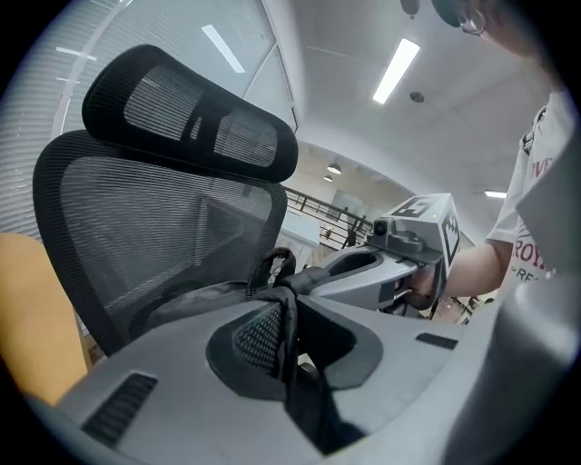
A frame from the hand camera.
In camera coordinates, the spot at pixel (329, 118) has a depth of 2.4m.
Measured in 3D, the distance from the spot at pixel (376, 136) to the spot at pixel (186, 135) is 3.5m.
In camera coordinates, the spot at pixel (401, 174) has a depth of 2.4m.
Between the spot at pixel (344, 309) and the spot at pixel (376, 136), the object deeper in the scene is the spot at pixel (376, 136).
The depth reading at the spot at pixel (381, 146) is 2.4m.
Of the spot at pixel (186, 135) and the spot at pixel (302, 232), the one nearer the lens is the spot at pixel (186, 135).
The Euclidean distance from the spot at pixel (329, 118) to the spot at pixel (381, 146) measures 1.3m.
